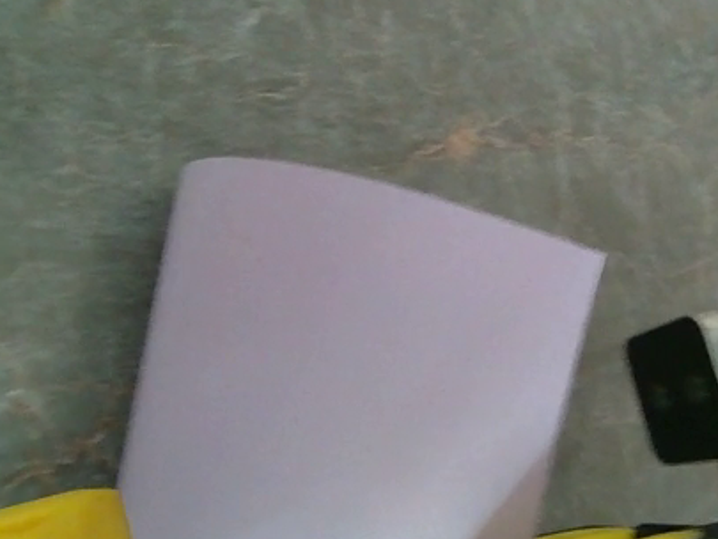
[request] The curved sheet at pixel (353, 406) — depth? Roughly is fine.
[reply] 0.14 m
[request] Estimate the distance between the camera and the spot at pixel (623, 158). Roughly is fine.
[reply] 0.30 m
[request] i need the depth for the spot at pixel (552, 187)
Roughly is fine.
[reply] 0.26 m
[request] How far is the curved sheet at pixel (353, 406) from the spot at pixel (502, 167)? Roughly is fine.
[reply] 0.13 m
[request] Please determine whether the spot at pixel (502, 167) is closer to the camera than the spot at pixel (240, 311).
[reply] no
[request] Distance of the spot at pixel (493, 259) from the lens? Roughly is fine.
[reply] 0.14 m
